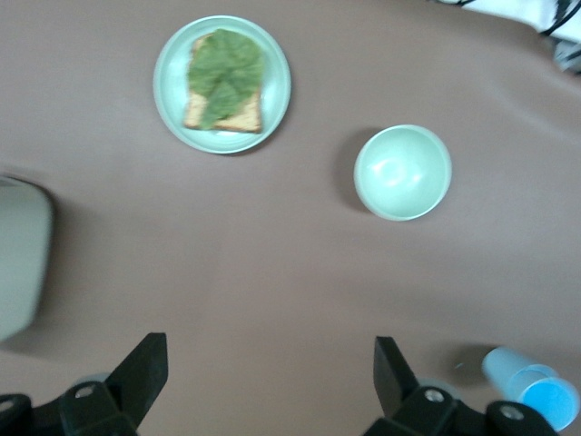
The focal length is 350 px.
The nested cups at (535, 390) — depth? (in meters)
0.489 m
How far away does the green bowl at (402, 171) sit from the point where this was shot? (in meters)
0.546 m
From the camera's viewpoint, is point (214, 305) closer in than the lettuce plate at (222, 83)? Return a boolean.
false
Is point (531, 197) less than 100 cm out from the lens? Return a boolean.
true
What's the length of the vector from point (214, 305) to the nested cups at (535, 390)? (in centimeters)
48.8 cm
